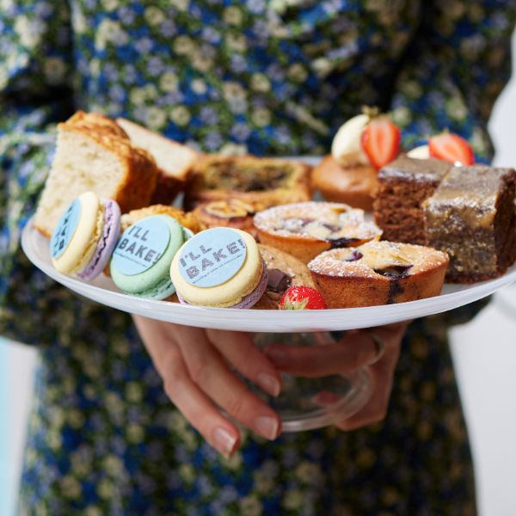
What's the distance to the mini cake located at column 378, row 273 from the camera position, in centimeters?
about 53.4 centimeters
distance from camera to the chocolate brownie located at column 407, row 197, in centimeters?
about 60.7 centimeters
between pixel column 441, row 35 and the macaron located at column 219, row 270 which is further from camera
pixel column 441, row 35
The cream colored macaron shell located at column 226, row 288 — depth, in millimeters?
about 515 millimeters
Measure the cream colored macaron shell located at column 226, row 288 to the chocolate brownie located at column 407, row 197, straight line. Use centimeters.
about 14.5 centimeters
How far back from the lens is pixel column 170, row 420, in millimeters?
about 779 millimeters
